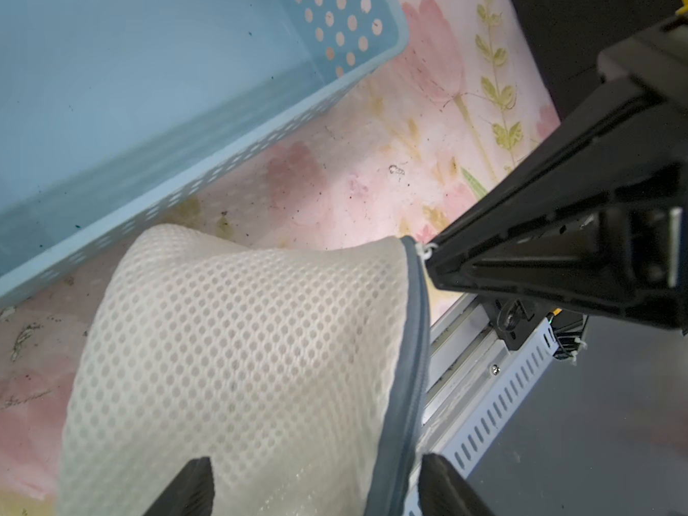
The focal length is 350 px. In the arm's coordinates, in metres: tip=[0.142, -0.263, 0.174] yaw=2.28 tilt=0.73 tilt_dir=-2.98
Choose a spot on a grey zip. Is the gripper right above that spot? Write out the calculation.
Grey zip: at (413, 354)
Spot straight below the gripper: (219, 389)
Gap right in the image: about 0.030 m
Gap up in the image: about 0.031 m
Image right, in the arm's axes = (cos(yaw), sin(yaw)) = (cos(2.28), sin(2.28)) = (-0.651, 0.759)
Image up, in the arm's axes = (-sin(yaw), cos(yaw)) = (-0.759, -0.651)
Move = gap right * image right + gap up * image up = 0.030 * (-0.651, 0.759) + 0.031 * (-0.759, -0.651) = (-0.043, 0.003) m
New position = tip + move = (0.142, -0.263) + (-0.043, 0.003) = (0.099, -0.260) m
Distance to move = sqrt((-0.043)^2 + 0.003^2) = 0.043 m
Lined up (within 0.02 m)? 0.043 >= 0.02, so no
